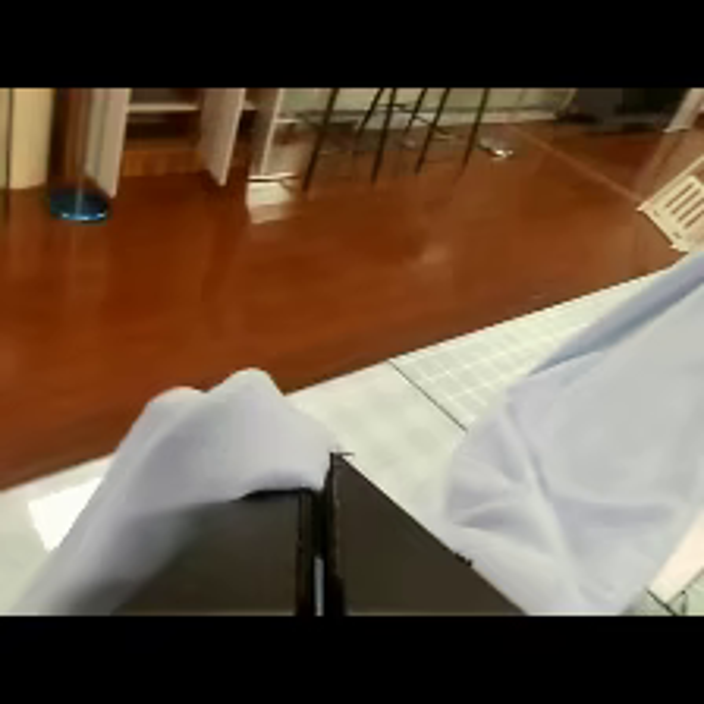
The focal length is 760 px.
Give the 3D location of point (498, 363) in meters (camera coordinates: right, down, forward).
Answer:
(0.293, -0.002, 1.302)

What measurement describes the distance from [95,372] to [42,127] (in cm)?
138.8

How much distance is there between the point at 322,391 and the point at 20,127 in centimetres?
271.0

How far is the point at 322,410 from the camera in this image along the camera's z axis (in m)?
1.065

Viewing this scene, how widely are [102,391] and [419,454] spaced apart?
167.0 centimetres

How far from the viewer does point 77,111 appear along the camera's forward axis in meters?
3.279

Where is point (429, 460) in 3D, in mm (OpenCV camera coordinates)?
(140, 134, 1046)

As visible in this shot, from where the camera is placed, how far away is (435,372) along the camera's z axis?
1.223m

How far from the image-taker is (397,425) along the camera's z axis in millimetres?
1085

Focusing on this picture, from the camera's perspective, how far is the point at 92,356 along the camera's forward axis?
2601 mm

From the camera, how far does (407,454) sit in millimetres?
1044

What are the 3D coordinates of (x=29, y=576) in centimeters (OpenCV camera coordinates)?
(-29.1, 20.8, 73.6)

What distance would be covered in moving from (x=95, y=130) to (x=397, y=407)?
270.8 centimetres

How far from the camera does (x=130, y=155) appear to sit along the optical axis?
12.235 ft

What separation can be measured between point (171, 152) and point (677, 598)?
3.440 meters

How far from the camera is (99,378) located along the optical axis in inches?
99.35

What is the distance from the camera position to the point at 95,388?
2480mm
